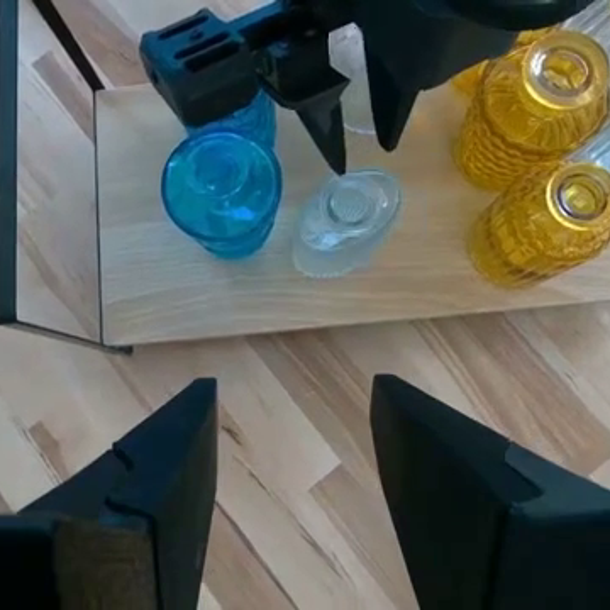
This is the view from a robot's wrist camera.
In the photo, the yellow vase at (544, 229) is found to the right of the gripper.
Only counting the approach direction, the yellow vase at (544, 229) is forward of the fingertip plane by 192 millimeters.
